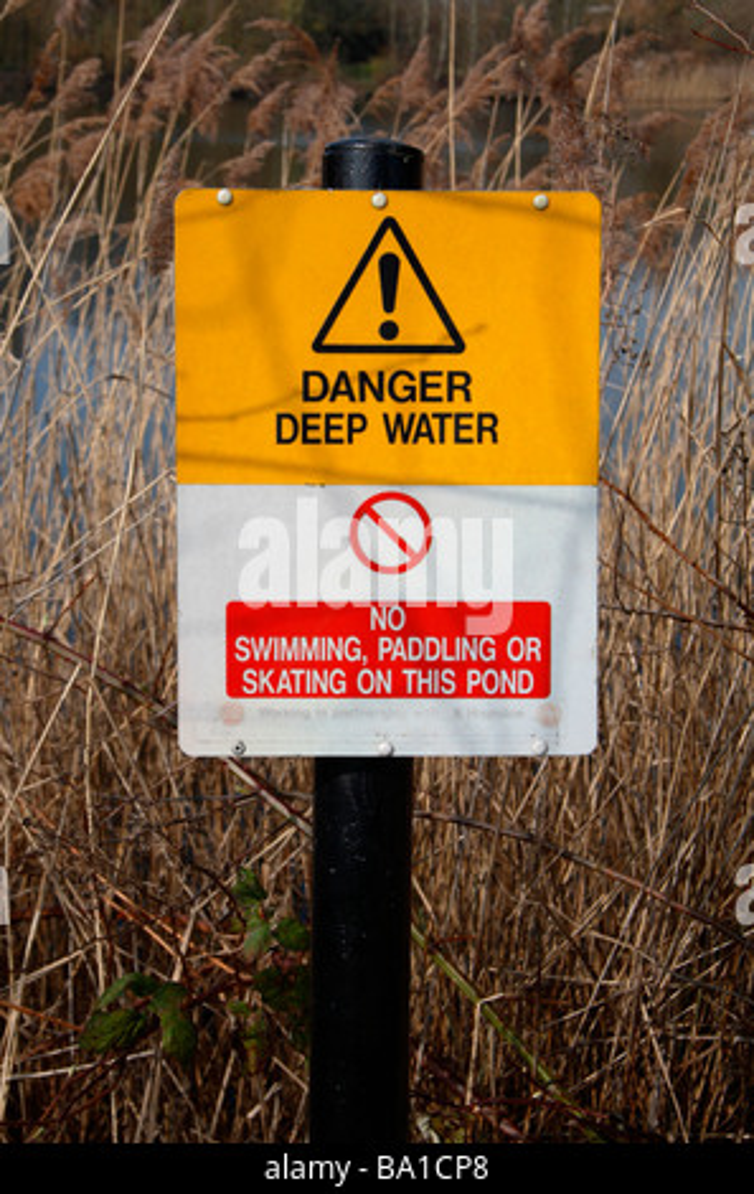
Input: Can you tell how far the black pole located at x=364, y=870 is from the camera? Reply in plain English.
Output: The distance between the lens and the black pole located at x=364, y=870 is 1.73 m.
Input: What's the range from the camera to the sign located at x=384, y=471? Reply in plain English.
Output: In this image, the depth of the sign located at x=384, y=471 is roughly 1.70 m.
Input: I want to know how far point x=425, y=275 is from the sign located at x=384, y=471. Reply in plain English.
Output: The direct distance between point x=425, y=275 and the sign located at x=384, y=471 works out to 0.14 m.
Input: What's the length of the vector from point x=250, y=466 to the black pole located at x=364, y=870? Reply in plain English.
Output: The distance of point x=250, y=466 from the black pole located at x=364, y=870 is about 0.31 m.
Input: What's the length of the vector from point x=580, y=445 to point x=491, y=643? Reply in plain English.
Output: The direct distance between point x=580, y=445 and point x=491, y=643 works out to 0.16 m.
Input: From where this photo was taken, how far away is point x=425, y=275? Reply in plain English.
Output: Point x=425, y=275 is at a depth of 1.70 m.
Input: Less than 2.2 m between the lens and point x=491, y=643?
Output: yes
